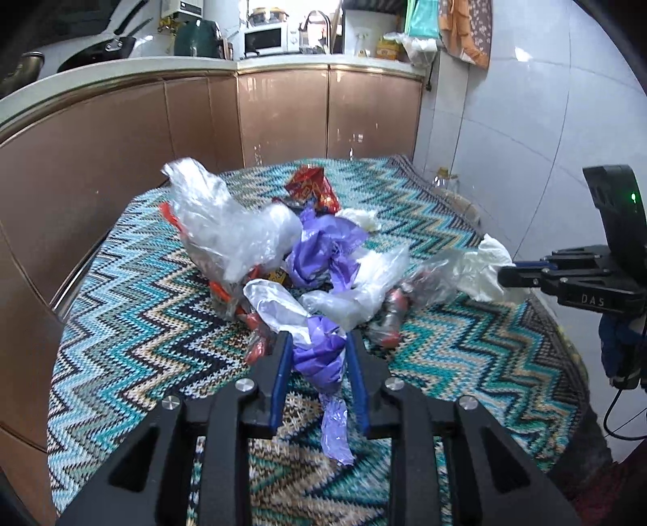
Is the distance from the camera to the surface at (380, 413) smaller than the distance from the camera to the surface at (396, 304)?
yes

The surface at (173, 240) closer than the crumpled purple bag near (324, 247)?
no

Is the surface at (181, 382) less than 40 cm out from the lens?
yes

From the crumpled purple bag near (324, 247), how far is the surface at (181, 382)?
about 16.3 cm

farther from camera: the surface at (455, 377) than the surface at (344, 114)?
no

Need depth of the surface at (275, 274) from the camera.
about 20.3 cm

In three-dimensional space, how far apart are the surface at (455, 377) and the surface at (396, 304)?
about 8.1 cm

